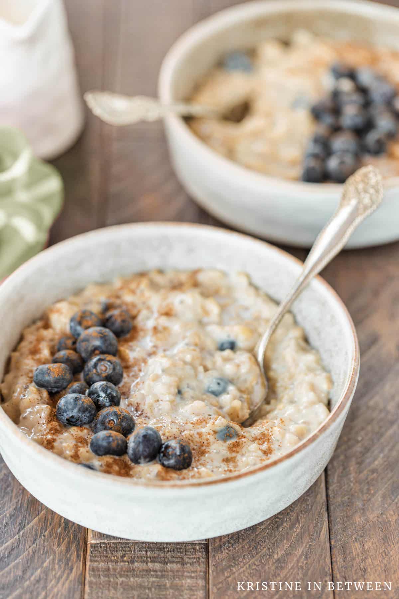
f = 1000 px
Range to the blueberry at (113, 421)?
Answer:
~14.6 in
Range to the second silver spoon at (326, 250)?
Answer:
~16.4 in
Range to the surface at (5, 496)?
Answer:
~15.5 in
